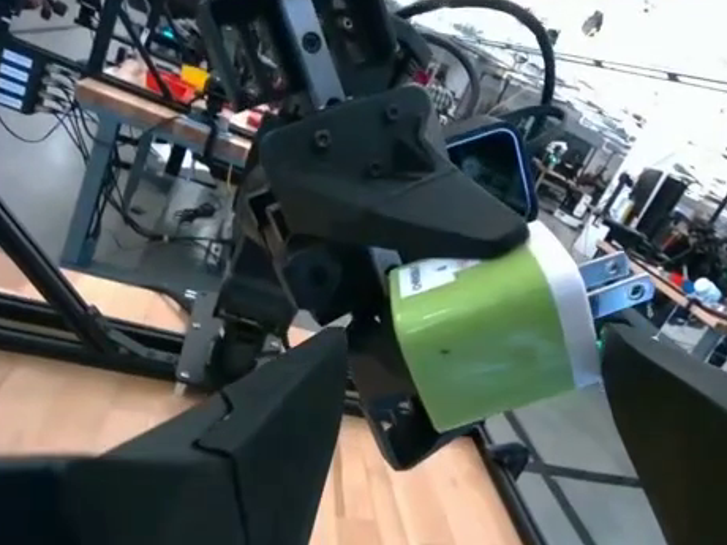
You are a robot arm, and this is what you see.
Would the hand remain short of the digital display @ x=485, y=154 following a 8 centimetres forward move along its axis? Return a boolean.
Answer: True
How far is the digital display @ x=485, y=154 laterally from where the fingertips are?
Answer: 0.012 metres to the right.
